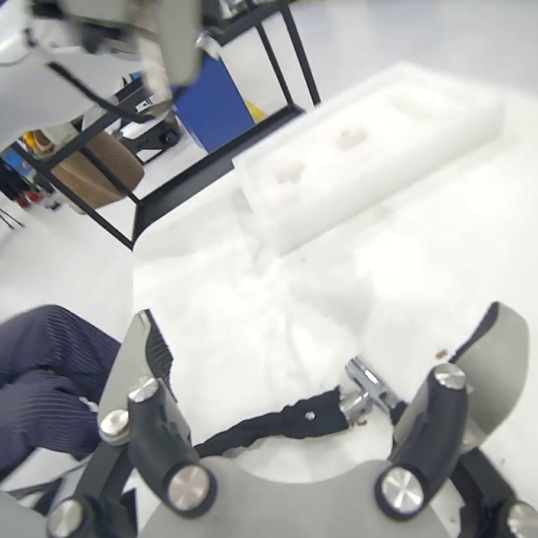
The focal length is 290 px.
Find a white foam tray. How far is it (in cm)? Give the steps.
Pixel: (380, 136)
Endpoints: (251, 207), (472, 85)
Size in pixels = sqrt((472 - 251)**2 + (207 - 85)**2) = 252 px
True size ~ 29.8 cm
Depth = focal length * true size / size in pixels = 290 * 29.8 / 252 = 34.3 cm
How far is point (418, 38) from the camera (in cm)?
198.7
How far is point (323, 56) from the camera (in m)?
2.437
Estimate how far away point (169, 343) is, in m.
0.327
